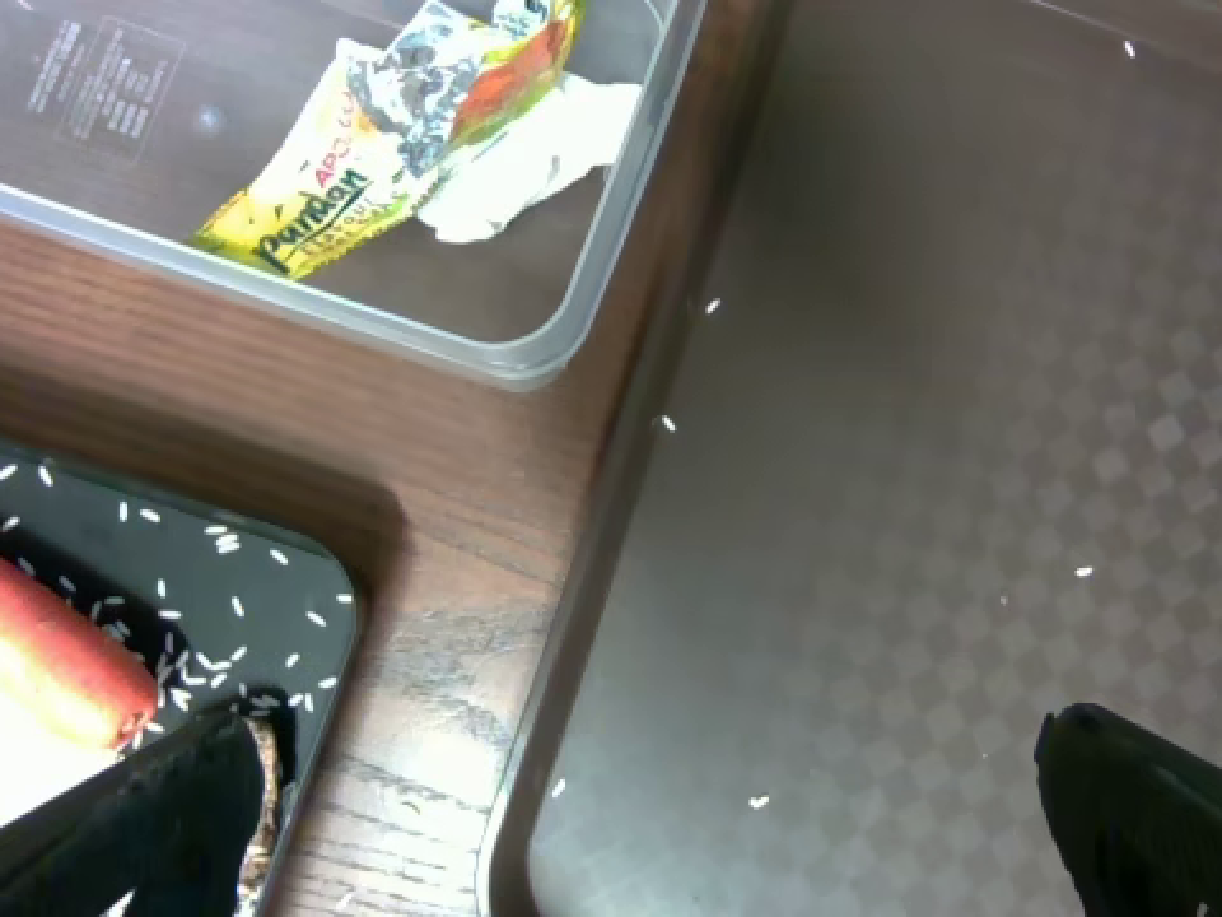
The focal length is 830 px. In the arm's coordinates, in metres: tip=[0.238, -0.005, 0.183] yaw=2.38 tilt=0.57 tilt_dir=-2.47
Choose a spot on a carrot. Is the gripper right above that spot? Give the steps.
Carrot: pixel (21, 635)
Spot straight below the gripper: (599, 615)
Gap right in the picture ≈ -0.173 m
Gap up in the picture ≈ -0.006 m
Picture right, in the arm's axes = (cos(yaw), sin(yaw)) = (cos(2.38), sin(2.38)) = (-0.724, 0.690)
Picture up, in the arm's axes = (-sin(yaw), cos(yaw)) = (-0.690, -0.724)
Move = gap right * picture right + gap up * picture up = -0.173 * (-0.724, 0.690) + (-0.006) * (-0.690, -0.724) = (0.129, -0.115) m
Goal = tip + move = (0.238, -0.005) + (0.129, -0.115) = (0.367, -0.120) m
Distance to move = sqrt(0.129^2 + (-0.115)^2) = 0.173 m
Lined up (within 0.02 m)? 0.173 >= 0.02, so no
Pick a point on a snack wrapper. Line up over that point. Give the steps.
Snack wrapper: pixel (411, 103)
Spot straight below the gripper: (599, 615)
Gap right in the picture ≈ -0.063 m
Gap up in the picture ≈ 0.159 m
Picture right, in the arm's axes = (cos(yaw), sin(yaw)) = (cos(2.38), sin(2.38)) = (-0.724, 0.690)
Picture up, in the arm's axes = (-sin(yaw), cos(yaw)) = (-0.690, -0.724)
Move = gap right * picture right + gap up * picture up = -0.063 * (-0.724, 0.690) + 0.159 * (-0.690, -0.724) = (-0.064, -0.159) m
Goal = tip + move = (0.238, -0.005) + (-0.064, -0.159) = (0.174, -0.164) m
Distance to move = sqrt((-0.064)^2 + (-0.159)^2) = 0.171 m
Lined up already (within 0.02 m)? 0.171 >= 0.02, so no
